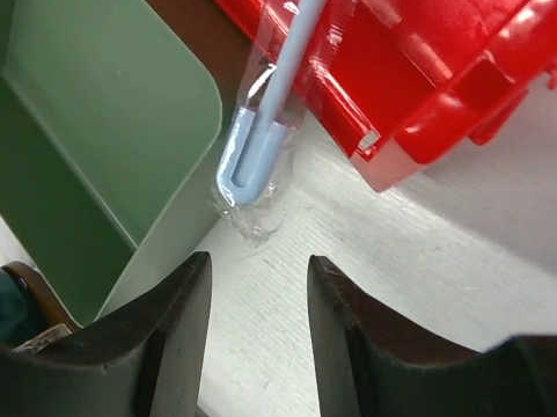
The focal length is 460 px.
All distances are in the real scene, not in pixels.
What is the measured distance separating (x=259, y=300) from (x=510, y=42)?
0.633 ft

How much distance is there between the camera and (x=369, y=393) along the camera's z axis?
0.064 meters

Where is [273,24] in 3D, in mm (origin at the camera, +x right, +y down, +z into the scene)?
(-1, -50, 123)

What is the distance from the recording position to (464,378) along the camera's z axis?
0.135 ft

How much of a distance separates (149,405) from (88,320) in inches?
7.81

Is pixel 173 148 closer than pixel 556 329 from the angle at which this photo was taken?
No

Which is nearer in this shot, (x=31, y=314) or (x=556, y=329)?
(x=556, y=329)

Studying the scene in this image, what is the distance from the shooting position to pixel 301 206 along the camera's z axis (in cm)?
20.6

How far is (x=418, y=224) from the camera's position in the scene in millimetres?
176

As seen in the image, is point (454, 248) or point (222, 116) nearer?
point (222, 116)

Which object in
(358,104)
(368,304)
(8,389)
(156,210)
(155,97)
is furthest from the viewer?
(156,210)

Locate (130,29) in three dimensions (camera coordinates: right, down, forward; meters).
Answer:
(-0.075, -0.091, 0.228)

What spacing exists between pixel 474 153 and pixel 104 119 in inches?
8.08

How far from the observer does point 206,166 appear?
0.505ft

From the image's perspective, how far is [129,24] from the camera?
0.745ft

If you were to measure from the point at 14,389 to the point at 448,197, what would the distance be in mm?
153

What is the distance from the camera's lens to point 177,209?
17.4 cm

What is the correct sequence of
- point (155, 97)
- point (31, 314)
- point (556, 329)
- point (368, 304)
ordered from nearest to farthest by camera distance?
point (368, 304) < point (556, 329) < point (155, 97) < point (31, 314)

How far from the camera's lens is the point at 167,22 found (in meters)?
0.135

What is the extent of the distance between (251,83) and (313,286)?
0.060m

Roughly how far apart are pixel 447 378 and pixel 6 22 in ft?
1.110

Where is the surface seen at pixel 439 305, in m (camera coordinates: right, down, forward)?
(0.064, 0.038, 0.183)

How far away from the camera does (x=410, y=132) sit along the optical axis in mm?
87
